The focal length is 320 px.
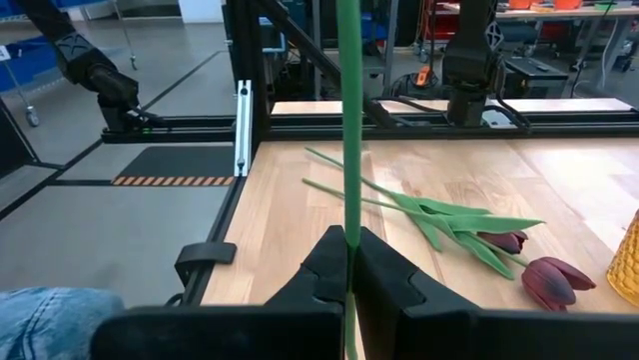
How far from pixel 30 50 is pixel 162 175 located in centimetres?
203.2

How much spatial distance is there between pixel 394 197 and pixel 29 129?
3.338m

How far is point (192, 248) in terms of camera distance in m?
0.346

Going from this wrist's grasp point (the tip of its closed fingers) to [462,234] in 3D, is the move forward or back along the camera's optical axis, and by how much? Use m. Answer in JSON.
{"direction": "forward", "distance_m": 0.232}

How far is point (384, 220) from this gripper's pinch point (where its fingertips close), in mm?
287

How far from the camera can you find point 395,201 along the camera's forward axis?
41.7 cm

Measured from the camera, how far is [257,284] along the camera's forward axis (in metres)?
0.314

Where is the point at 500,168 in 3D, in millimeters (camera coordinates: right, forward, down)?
(265, 474, -20)

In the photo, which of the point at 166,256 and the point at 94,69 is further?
the point at 166,256

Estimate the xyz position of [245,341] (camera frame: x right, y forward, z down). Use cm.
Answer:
(-0.8, 3.5, 1.7)

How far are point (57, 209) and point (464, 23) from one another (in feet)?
6.962

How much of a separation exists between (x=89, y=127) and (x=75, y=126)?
0.140 m

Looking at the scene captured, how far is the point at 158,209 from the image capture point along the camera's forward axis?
67.75 inches

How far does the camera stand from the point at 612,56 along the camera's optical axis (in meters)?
2.878

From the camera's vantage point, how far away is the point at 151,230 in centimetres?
158.9

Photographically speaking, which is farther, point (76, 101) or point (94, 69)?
point (76, 101)

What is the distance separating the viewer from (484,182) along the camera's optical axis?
44.7cm

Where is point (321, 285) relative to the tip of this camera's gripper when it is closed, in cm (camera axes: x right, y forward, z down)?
(-1.0, -4.4, 0.2)

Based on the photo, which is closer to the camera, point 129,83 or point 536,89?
point 129,83

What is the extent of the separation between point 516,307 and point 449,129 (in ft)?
1.084

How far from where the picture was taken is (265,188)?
44.8cm

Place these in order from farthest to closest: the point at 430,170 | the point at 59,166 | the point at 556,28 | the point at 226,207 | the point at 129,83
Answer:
1. the point at 556,28
2. the point at 59,166
3. the point at 129,83
4. the point at 430,170
5. the point at 226,207

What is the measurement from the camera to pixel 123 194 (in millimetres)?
1840

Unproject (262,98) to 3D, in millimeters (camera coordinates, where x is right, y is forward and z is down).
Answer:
(-96, 523, -135)

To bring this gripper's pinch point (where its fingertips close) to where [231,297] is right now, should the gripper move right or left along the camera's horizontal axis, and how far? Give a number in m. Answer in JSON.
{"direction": "left", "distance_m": 0.095}

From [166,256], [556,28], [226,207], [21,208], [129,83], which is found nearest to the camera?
[226,207]

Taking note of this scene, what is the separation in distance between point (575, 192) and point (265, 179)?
1.377 feet
